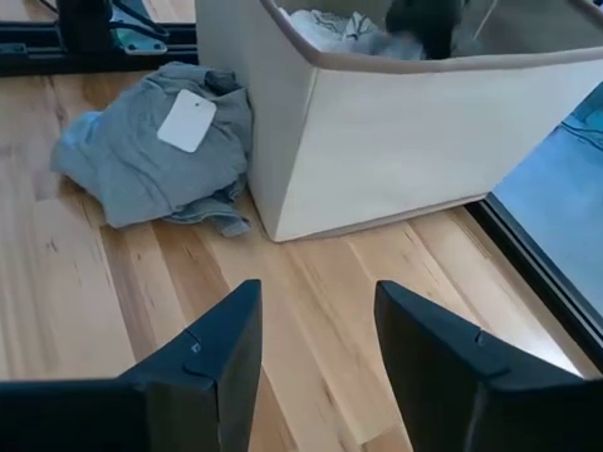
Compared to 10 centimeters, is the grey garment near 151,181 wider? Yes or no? yes
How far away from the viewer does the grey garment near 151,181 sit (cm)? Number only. 33.5
